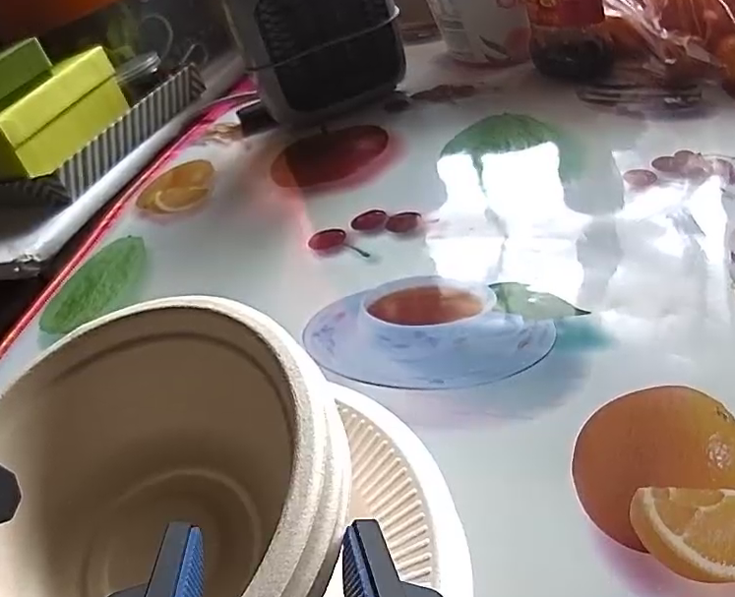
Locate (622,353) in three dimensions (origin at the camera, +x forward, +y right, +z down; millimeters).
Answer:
(218, 99, 18)

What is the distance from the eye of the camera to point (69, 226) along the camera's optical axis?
1.595ft

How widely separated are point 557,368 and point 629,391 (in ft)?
0.10

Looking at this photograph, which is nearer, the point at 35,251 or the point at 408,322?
the point at 408,322

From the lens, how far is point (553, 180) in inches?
12.39

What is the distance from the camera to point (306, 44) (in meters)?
0.40

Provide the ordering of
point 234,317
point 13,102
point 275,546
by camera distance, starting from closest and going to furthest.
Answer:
point 275,546
point 234,317
point 13,102

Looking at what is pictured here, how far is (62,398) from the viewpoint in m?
0.17

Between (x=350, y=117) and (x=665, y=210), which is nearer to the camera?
(x=665, y=210)

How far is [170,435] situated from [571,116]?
315 millimetres

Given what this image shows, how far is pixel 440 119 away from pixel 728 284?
23.2 centimetres

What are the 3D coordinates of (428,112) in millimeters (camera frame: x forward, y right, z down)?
(417, 46, -132)

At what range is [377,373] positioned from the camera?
0.795 feet

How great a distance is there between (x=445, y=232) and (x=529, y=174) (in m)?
0.07

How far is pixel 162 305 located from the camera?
0.556 feet

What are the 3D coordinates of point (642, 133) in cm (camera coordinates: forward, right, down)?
(33.4, 16.9, -10.3)

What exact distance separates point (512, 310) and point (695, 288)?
0.08 m

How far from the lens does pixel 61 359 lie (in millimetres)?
174

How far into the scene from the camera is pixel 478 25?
17.31 inches

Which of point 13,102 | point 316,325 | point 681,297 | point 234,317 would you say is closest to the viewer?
point 234,317

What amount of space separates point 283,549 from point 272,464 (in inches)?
2.05

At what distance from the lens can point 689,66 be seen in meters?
0.37

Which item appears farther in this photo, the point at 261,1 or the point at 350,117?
the point at 350,117
